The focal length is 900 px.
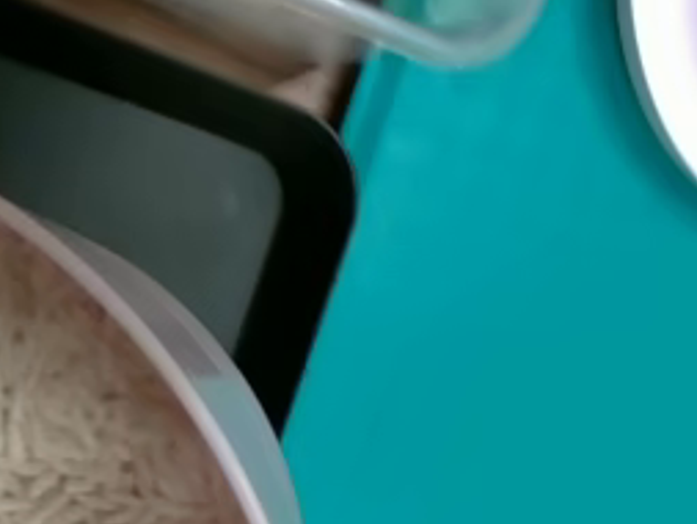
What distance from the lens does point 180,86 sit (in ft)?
0.81

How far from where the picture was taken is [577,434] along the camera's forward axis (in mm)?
323

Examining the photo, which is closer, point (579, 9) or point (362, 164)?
point (362, 164)

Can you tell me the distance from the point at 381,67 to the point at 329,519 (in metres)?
0.15

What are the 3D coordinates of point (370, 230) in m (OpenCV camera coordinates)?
(0.007, -0.010, 0.291)

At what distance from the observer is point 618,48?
0.32 metres

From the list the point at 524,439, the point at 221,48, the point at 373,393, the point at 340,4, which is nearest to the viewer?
the point at 340,4

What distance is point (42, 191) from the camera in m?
0.26

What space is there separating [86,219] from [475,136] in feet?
0.42

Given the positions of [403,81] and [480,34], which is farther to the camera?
[403,81]

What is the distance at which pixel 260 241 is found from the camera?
0.28m

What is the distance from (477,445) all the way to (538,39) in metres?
0.14

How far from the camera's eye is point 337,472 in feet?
0.96

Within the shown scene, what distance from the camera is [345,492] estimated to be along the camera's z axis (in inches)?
11.60

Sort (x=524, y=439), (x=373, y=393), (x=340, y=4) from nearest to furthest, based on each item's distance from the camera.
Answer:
1. (x=340, y=4)
2. (x=373, y=393)
3. (x=524, y=439)

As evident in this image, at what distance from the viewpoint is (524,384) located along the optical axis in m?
0.31

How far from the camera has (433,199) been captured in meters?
0.30

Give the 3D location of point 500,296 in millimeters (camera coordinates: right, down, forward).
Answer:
(51, 12, 309)

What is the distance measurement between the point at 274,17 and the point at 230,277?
7.7 cm

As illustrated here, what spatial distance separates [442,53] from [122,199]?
115mm

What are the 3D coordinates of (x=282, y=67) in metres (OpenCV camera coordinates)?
(-0.021, -0.058, 0.278)

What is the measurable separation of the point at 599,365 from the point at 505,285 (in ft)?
0.16

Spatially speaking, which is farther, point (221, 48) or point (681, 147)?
point (681, 147)
